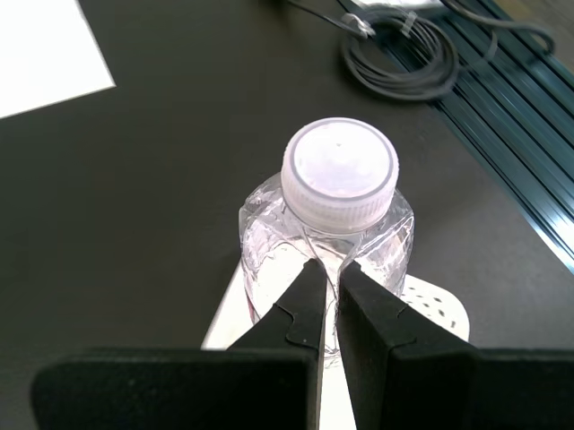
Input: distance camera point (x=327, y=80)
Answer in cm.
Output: 47.0 centimeters.
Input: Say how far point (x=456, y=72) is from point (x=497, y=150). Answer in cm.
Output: 11.8 centimeters.
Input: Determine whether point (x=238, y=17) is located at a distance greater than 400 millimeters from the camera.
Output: Yep.
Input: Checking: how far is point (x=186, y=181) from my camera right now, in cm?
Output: 37.9 centimeters.
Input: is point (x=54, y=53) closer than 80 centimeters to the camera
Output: Yep.
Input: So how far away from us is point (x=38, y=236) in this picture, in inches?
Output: 13.1 inches.
